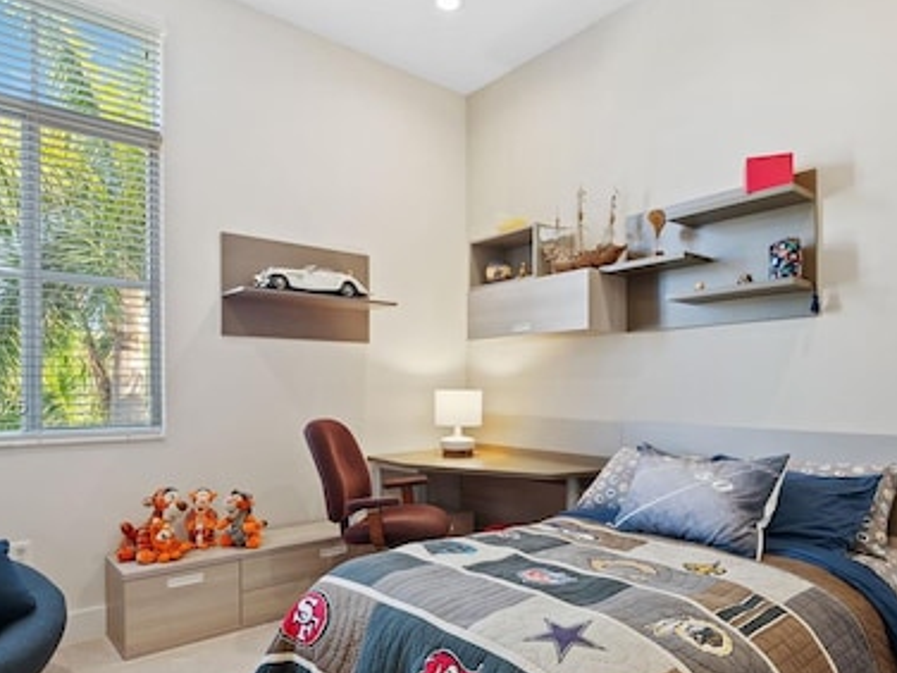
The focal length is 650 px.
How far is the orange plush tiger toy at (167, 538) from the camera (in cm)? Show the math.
Opposite edges: (165, 519), (165, 563)
Physical size ~ 21.1 cm
Size in pixels = 563 - 519 = 44 px
Depth = focal length * physical size / size in pixels = 650 * 21.1 / 44 = 311.7 cm
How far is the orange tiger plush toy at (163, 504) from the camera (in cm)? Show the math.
Opposite edges: (143, 504), (188, 504)
Physical size ~ 22.8 cm
Size in pixels = 188 - 143 = 45 px
Depth = focal length * physical size / size in pixels = 650 * 22.8 / 45 = 329.3 cm
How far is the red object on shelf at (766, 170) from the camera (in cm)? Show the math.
Opposite edges: (743, 172), (794, 172)
Physical size ~ 22.8 cm
Size in pixels = 794 - 743 = 51 px
Depth = focal length * physical size / size in pixels = 650 * 22.8 / 51 = 290.6 cm
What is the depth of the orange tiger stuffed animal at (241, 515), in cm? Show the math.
Opposite edges: (243, 491), (243, 548)
Physical size ~ 29.8 cm
Size in pixels = 548 - 491 = 57 px
Depth = focal length * physical size / size in pixels = 650 * 29.8 / 57 = 339.8 cm
